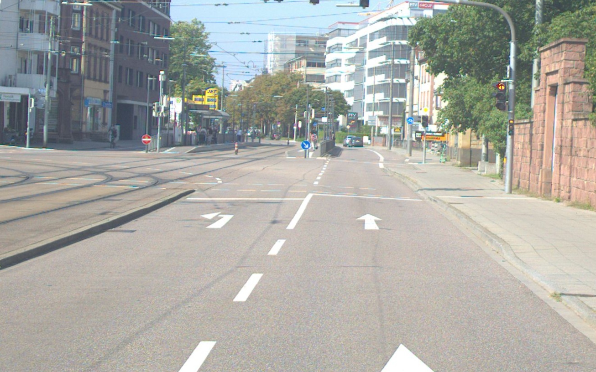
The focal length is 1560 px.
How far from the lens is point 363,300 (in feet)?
49.4

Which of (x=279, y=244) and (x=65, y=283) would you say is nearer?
(x=65, y=283)

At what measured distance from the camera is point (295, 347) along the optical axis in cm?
1167

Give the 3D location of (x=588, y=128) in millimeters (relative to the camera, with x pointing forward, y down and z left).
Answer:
(35409, -1298, -6604)

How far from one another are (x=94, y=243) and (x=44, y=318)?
9308 mm

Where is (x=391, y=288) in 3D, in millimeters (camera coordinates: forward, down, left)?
(16402, 1066, -979)

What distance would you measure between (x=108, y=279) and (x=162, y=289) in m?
1.26

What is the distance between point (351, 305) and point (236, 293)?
1.60 metres

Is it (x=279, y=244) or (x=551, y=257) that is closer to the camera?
(x=551, y=257)

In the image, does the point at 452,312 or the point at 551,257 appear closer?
the point at 452,312

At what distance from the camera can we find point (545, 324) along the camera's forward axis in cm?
1318

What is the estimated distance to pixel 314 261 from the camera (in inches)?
776

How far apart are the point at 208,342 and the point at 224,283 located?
4.77 meters

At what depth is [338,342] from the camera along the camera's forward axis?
1187cm

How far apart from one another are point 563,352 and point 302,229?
1523 centimetres

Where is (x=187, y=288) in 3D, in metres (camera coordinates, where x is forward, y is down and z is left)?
(16.16, 1.05, 1.13)

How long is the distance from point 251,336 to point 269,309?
199cm

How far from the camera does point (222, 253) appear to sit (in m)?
21.3

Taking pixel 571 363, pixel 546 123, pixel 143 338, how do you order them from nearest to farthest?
1. pixel 571 363
2. pixel 143 338
3. pixel 546 123

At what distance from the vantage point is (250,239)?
2405 cm

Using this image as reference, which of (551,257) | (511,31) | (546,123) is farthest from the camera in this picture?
(511,31)

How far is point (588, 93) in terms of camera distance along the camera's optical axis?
35.4 metres

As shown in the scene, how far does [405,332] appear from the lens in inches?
497
